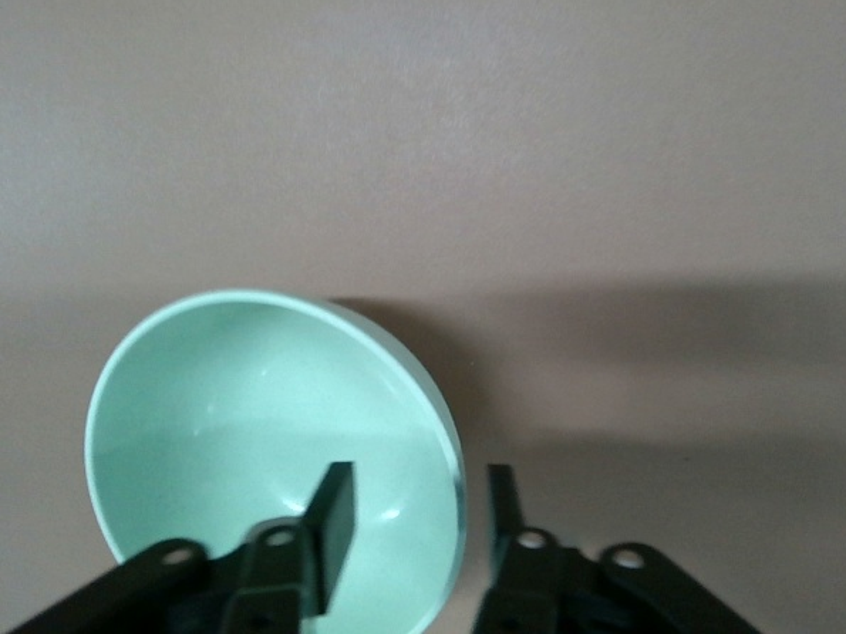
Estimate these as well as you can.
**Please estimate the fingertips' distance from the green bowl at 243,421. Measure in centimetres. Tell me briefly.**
roughly 8.9 cm

